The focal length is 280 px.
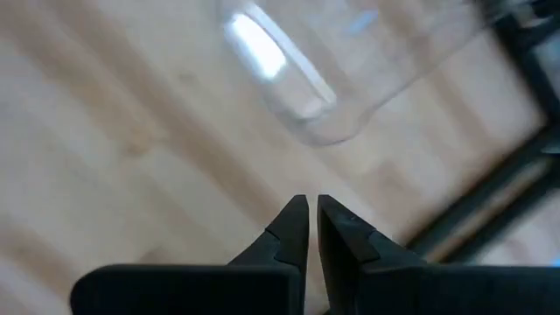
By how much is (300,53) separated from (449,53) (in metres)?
0.173

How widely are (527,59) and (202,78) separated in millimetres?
366

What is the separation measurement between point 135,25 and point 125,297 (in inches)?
12.24

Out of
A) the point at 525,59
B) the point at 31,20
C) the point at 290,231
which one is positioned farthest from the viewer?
the point at 525,59

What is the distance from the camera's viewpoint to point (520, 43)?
12.51 inches

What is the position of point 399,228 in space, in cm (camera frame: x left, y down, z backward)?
(-14.5, 8.9, -35.8)

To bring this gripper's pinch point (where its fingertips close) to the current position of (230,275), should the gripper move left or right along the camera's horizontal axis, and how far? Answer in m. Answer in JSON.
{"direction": "left", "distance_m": 0.017}

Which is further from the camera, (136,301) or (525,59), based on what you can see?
(525,59)

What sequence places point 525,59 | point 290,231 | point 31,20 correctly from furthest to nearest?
point 525,59, point 31,20, point 290,231

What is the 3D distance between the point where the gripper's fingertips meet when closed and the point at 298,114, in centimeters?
21.7

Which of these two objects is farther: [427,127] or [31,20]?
[427,127]

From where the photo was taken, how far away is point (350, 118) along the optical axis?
32.3 cm

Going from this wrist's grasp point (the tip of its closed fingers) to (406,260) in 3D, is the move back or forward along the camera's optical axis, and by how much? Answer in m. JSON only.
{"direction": "back", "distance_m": 0.049}

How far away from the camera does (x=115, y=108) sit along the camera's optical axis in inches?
11.42

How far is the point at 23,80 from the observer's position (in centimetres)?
27.4

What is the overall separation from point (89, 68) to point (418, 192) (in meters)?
0.390

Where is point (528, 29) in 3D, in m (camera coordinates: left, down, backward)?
(-0.268, -0.141, -0.309)

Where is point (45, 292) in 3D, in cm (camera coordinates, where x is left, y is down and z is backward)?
(26.8, 15.1, -31.7)

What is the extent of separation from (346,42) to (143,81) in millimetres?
217

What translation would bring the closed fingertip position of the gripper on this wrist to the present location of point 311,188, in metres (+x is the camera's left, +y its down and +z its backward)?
(-0.021, 0.017, -0.224)

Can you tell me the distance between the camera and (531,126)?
0.354 m

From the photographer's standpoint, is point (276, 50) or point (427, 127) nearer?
point (276, 50)

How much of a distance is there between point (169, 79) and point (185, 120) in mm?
44

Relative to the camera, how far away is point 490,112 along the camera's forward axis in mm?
344

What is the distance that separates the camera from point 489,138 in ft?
1.149

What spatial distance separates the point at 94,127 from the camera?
0.291m

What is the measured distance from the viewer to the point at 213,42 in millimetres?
290
